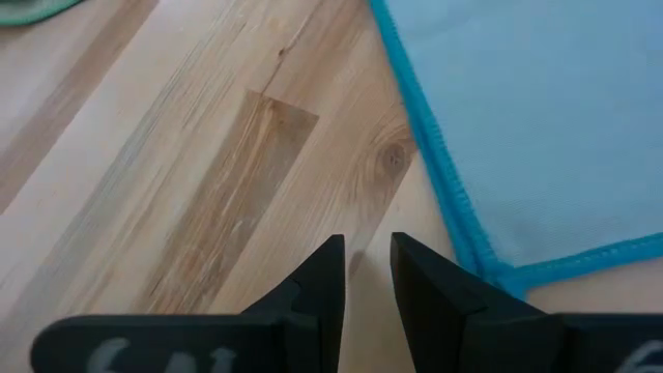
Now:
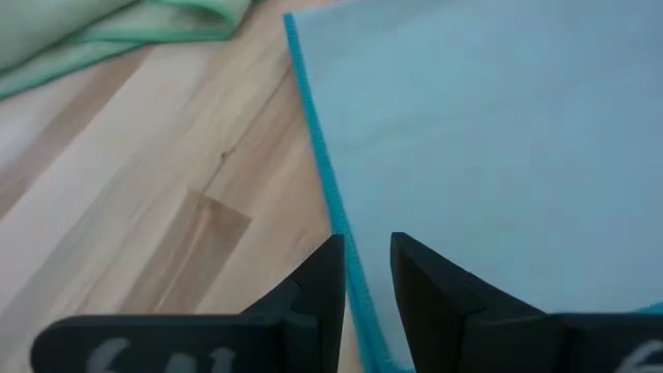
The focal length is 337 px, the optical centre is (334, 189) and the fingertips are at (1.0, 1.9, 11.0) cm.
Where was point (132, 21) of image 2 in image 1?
out of view
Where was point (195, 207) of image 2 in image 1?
[255, 108]
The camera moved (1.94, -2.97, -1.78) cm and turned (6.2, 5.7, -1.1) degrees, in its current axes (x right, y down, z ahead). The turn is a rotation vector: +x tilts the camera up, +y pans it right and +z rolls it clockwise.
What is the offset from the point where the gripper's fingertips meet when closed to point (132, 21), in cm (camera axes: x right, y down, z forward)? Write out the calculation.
Same point in image 1: out of view, so can't triangulate
Estimated depth ≈ 22.2 cm
Right of the camera ≈ -13.5 cm
Down from the camera ≈ -11.3 cm
Offset = (right, down, depth) - fingertips = (-13.5, -11.3, 22.2) - (1.0, 1.9, 11.0) = (-14.5, -13.2, 11.2) cm
Would the fingertips close on that exact spot? no
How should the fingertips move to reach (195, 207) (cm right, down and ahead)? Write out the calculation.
Same point in image 1: (255, 108)
Lens distortion: small
Without the rotation = (255, 108) rotated by (-6.2, -5.7, 1.1) degrees = (222, 142)
Shift in y = 142 - 207 = -65 px
Pixels from centre = 142 - 189 = -47 px
Depth = (focal length * move down - pixels from centre * move ahead) / shift = (337 * (-2.97) - (-47) * (-1.78)) / (-65) = (-1000.89 - 83.66) / (-65) = -1084.55 / (-65) = 16.7 cm
Right of the camera = (x - centre x) * depth / focal length = (195 - 334) * 16.7 / 337 = -6.9 cm
Down from the camera = (y - centre y) * depth / focal length = (207 - 189) * 16.7 / 337 = 0.9 cm
Offset = (right, down, depth) - fingertips = (-6.9, 0.9, 16.7) - (1.0, 1.9, 11.0) = (-7.9, -1.0, 5.7) cm
Would the fingertips close on that exact spot? no
